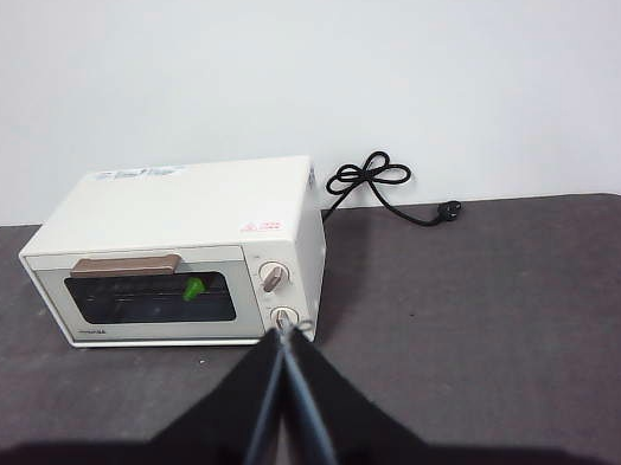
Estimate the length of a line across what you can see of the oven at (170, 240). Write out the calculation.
True span: about 26.4 cm
Endpoints: (165, 166), (179, 344)
Apparent span = sqrt((179 - 165)^2 + (344 - 166)^2) = 179 px
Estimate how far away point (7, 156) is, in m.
1.061
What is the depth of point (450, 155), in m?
0.942
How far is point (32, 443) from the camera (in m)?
0.686
